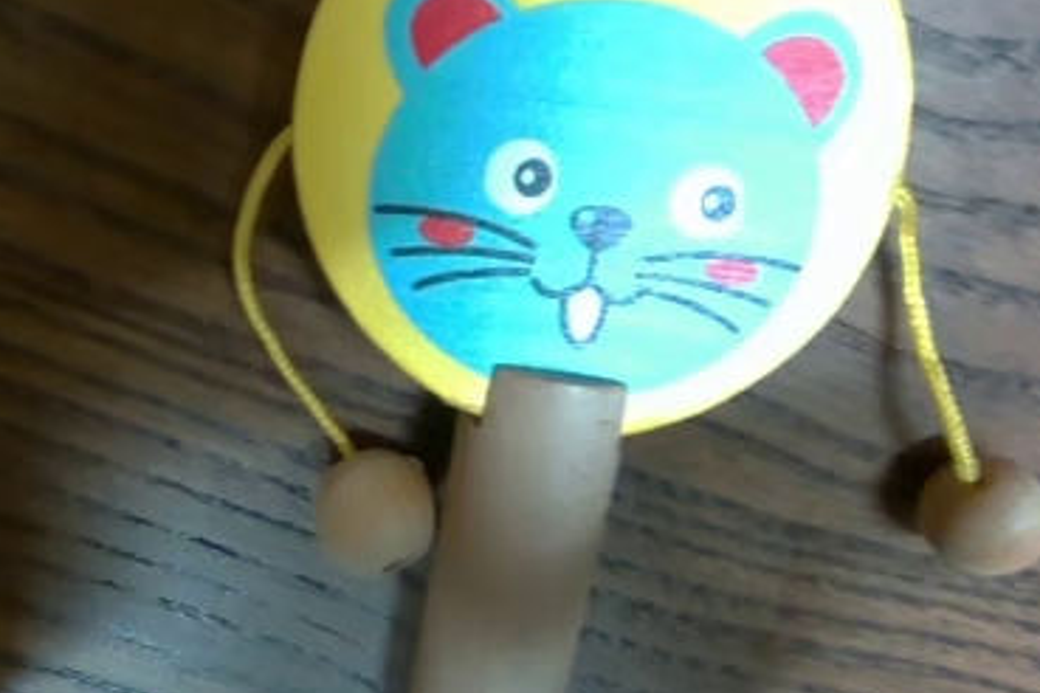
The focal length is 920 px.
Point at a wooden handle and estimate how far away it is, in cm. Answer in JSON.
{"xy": [536, 457], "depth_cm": 7.9}
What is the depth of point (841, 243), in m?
0.076
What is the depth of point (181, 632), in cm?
10.2
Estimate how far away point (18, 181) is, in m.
0.084
